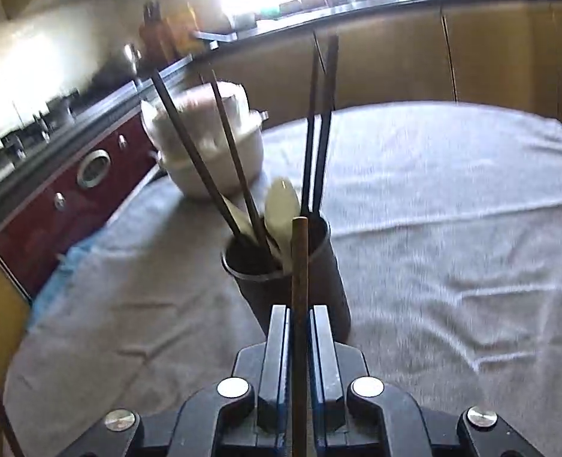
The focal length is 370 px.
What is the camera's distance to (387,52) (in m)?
1.060

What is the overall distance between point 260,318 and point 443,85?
112.4 centimetres

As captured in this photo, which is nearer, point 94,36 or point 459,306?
point 459,306

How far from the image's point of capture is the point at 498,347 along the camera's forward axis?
0.783 ft

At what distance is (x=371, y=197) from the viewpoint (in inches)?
17.84

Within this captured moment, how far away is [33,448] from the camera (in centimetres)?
27.2

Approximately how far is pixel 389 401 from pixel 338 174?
1.545 feet

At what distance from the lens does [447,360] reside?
0.815 feet

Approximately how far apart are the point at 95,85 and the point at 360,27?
1089 millimetres

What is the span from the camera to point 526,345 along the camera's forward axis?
22.9cm

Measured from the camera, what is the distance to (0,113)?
37.27 inches

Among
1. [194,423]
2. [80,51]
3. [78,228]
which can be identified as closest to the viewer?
[194,423]

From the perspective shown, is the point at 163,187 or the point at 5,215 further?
the point at 163,187

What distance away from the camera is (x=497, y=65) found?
3.268ft

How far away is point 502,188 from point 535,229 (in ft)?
0.281

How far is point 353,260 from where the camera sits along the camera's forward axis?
0.374 metres

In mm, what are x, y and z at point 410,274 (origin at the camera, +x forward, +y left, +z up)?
(333, -122, -44)

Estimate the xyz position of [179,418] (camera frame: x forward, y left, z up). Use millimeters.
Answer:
(70, 22, -41)

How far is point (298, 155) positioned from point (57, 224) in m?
0.459

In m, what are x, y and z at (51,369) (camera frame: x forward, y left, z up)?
(0.366, 0.283, -0.174)

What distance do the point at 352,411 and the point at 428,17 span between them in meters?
1.224

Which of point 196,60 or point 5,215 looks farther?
point 196,60

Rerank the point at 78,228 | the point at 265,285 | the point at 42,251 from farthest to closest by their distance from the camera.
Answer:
the point at 78,228 → the point at 42,251 → the point at 265,285
